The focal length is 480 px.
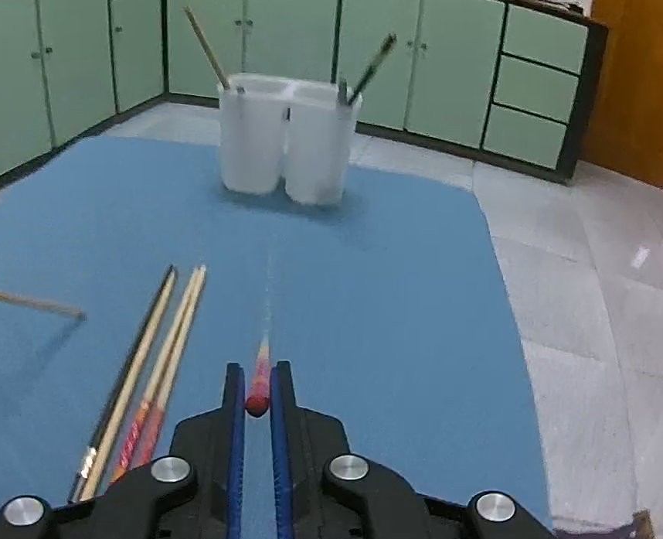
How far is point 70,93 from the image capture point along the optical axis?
1.66 meters

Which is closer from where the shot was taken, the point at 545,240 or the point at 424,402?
the point at 424,402

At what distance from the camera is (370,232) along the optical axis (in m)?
0.50

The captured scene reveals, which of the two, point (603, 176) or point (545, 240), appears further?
point (603, 176)

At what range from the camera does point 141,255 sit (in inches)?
16.49

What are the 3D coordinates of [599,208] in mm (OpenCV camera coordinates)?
(1240, -263, 1915)

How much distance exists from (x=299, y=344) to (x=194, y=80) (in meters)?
2.31

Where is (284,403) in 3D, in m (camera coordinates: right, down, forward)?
(-0.010, 0.030, 0.103)

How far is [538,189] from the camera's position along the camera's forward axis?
6.442ft

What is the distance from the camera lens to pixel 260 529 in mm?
235

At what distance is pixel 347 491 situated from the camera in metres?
0.07

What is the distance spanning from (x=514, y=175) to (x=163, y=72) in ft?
6.11

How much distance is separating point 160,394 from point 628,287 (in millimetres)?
1627

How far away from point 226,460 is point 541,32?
7.015ft

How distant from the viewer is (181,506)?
0.07 m

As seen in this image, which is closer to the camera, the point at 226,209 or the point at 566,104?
the point at 226,209

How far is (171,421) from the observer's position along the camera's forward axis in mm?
283

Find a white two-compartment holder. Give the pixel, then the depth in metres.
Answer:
(291, 138), 0.496 metres
